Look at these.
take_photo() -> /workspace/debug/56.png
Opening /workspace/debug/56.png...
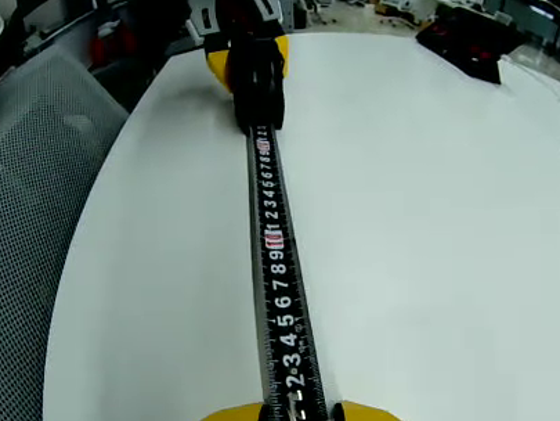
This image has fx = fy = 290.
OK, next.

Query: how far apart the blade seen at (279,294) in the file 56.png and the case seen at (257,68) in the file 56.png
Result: ~7.5 inches.
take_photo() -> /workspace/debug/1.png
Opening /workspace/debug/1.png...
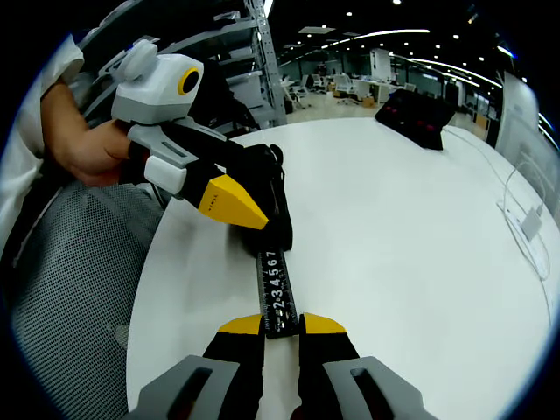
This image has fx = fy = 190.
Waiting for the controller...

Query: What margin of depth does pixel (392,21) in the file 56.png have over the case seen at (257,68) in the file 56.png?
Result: ~117.5 inches.
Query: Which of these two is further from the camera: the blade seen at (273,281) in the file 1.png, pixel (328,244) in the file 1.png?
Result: Pixel (328,244) in the file 1.png.
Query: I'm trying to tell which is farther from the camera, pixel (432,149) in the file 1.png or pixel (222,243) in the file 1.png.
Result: Pixel (432,149) in the file 1.png.
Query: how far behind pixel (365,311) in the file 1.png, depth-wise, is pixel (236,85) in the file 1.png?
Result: ~25.6 inches.
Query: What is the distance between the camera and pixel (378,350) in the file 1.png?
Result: ~3.8 inches.
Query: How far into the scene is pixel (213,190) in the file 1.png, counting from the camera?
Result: ~4.7 inches.
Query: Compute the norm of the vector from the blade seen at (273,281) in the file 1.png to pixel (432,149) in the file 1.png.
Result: ~17.5 inches.
